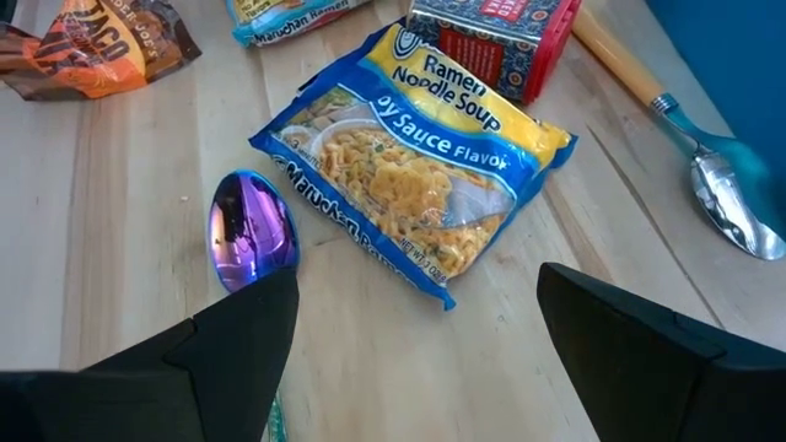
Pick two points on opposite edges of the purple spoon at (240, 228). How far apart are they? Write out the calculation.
Real span ≈ 3.9 cm
Edge pixels: (210, 242), (287, 209)
Apparent span = √((287 - 210)² + (242 - 209)²) = 84 px
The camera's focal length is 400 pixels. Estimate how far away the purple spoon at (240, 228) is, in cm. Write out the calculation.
Depth = focal length × real span / apparent span = 400 × 3.9 / 84 = 18.6 cm
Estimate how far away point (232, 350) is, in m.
0.07
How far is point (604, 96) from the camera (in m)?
0.24
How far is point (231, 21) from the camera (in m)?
0.29
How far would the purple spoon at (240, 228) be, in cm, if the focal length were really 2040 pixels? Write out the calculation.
Depth = focal length × real span / apparent span = 2040 × 3.9 / 84 = 94.7 cm
